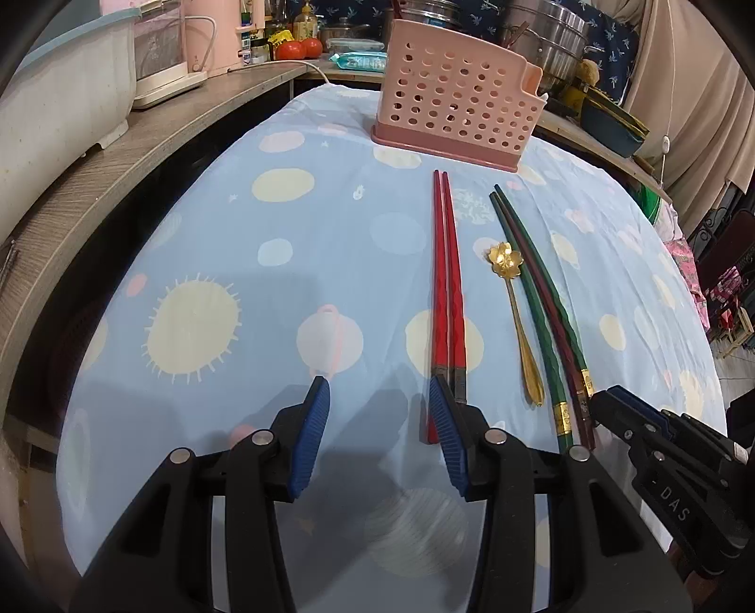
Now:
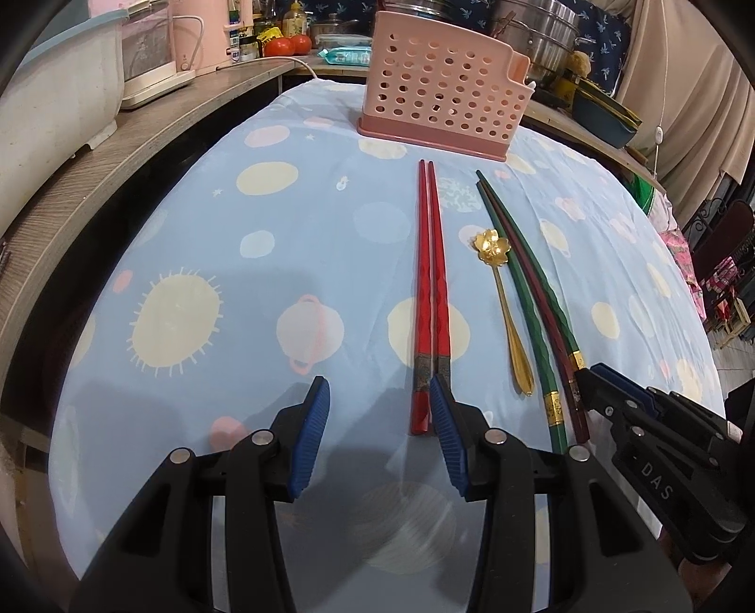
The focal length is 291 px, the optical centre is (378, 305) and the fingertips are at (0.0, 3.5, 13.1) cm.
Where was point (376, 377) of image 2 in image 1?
[394, 387]
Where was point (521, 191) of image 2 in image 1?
[532, 203]
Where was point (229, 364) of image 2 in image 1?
[248, 372]
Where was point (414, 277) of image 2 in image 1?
[430, 289]
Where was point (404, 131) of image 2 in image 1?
[418, 140]
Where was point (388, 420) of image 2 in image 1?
[405, 429]
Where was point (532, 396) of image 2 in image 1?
[542, 407]
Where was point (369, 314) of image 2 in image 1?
[387, 326]
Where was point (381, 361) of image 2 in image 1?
[399, 372]
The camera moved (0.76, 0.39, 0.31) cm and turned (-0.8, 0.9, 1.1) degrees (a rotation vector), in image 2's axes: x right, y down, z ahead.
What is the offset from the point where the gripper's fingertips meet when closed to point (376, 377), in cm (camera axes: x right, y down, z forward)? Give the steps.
In image 1: (394, 387)
Lens distortion: small
Without the rotation = (394, 387) rotated by (0.8, -0.9, -1.1) degrees = (391, 382)
Parallax in x = 391 − 376 = 15 px
Pixels from centre = 391 − 378 = 13 px
Depth = (focal length × move right − pixels from centre × move ahead) / parallax = (291 × 0.76 − 13 × 0.31) / 15 = (221.16 − 4.03) / 15 = 217.13 / 15 = 14.5 cm
Right of the camera = (x − centre x) × depth / focal length = (376 − 378) × 14.5 / 291 = -0.1 cm
Down from the camera = (y − centre y) × depth / focal length = (377 − 305) × 14.5 / 291 = 3.6 cm
From the fingertips = (right, down, depth) − fingertips = (-0.1, 3.6, 14.5) − (0.0, 3.5, 13.1) = (-0.1, 0.1, 1.4) cm
Between the fingers? maybe
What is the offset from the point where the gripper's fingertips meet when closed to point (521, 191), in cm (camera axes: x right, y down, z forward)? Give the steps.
In image 1: (532, 203)
Lens distortion: too large to triangulate
Depth by eye ≈ 25.8 cm
Right of the camera ≈ 14.8 cm
Down from the camera ≈ -11.8 cm
From the fingertips = (right, down, depth) − fingertips = (14.8, -11.8, 25.8) − (0.0, 3.5, 13.1) = (14.8, -15.3, 12.7) cm
Between the fingers? no
